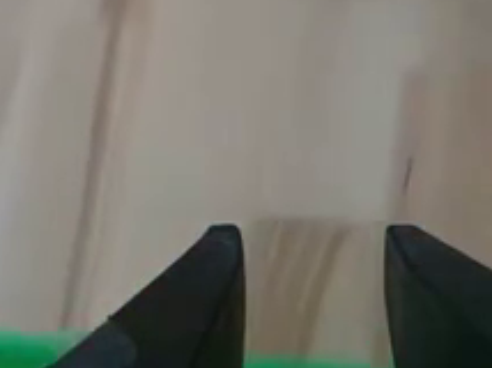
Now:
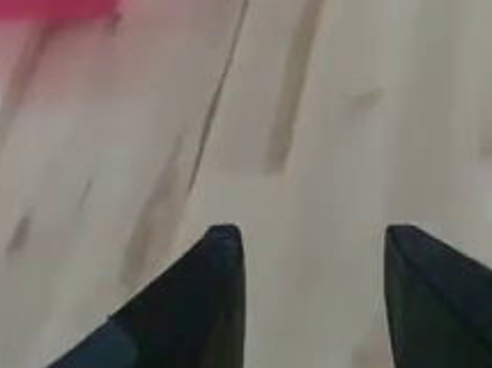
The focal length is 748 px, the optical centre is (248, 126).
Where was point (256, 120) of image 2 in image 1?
out of view
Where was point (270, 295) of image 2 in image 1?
[290, 14]
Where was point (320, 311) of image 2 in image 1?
[357, 28]
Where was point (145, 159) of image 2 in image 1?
out of view
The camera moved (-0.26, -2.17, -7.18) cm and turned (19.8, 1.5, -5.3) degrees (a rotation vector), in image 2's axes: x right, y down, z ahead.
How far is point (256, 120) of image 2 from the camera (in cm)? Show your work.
Same point in image 1: out of view, so can't triangulate
Estimated depth ≈ 37.4 cm
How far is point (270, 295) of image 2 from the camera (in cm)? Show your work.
Same point in image 1: (290, 14)
Lens distortion: small
Without the rotation = (290, 14) rotated by (-19.8, -1.5, 5.3) degrees = (269, 278)
Shift in y = 278 − 295 = -17 px
Pixels from centre = 278 − 126 = 152 px
Depth = (focal length × move down − pixels from centre × move ahead) / shift = (748 × (-2.17) − 152 × (-7.18)) / (-17) = (-1623.16 − (-1091.36)) / (-17) = -531.8 / (-17) = 31.3 cm
